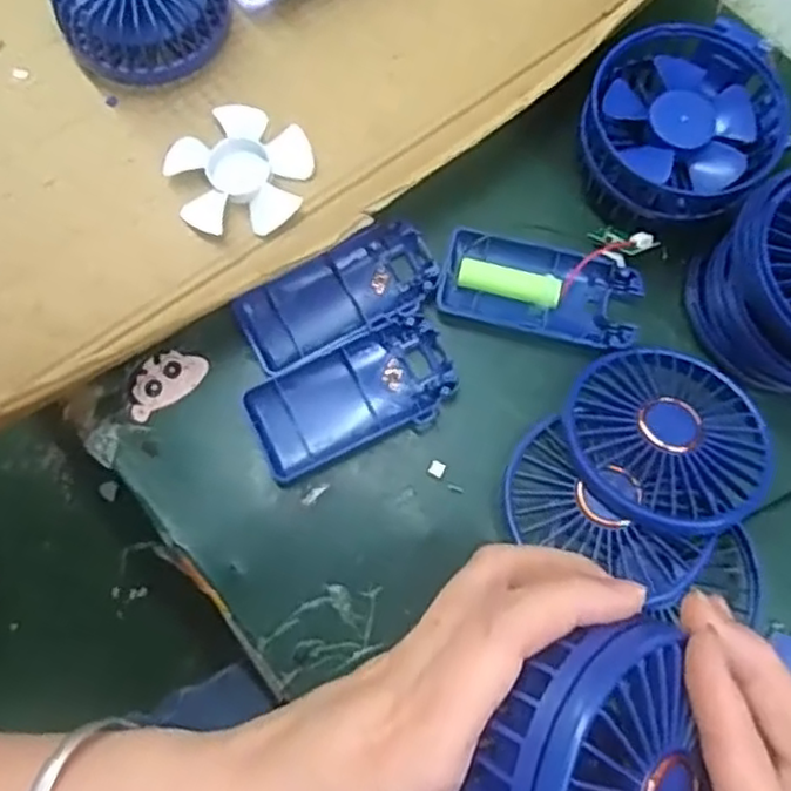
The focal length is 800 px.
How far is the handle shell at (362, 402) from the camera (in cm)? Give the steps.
Endpoints: (258, 441), (448, 357)
Actual size ≈ 9.5 cm
Apparent size = √((448 - 258)² + (441 - 357)²) = 208 px
Distance = focal length · actual size / apparent size = 800 · 9.5 / 208 = 36.5 cm
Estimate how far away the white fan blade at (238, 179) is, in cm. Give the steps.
Endpoints: (161, 170), (315, 170)
Actual size ≈ 7.8 cm
Apparent size = 315 - 161 = 154 px
Distance = focal length · actual size / apparent size = 800 · 7.8 / 154 = 40.5 cm
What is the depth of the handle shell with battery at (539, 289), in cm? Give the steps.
Endpoints: (444, 257), (641, 297)
Actual size ≈ 9.6 cm
Apparent size = √((641 - 444)² + (297 - 257)²) = 201 px
Distance = focal length · actual size / apparent size = 800 · 9.6 / 201 = 38.2 cm
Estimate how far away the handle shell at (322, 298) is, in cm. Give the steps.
Endpoints: (249, 344), (429, 253)
Actual size ≈ 9.6 cm
Apparent size = √((429 - 249)² + (344 - 253)²) = 202 px
Distance = focal length · actual size / apparent size = 800 · 9.6 / 202 = 38.0 cm
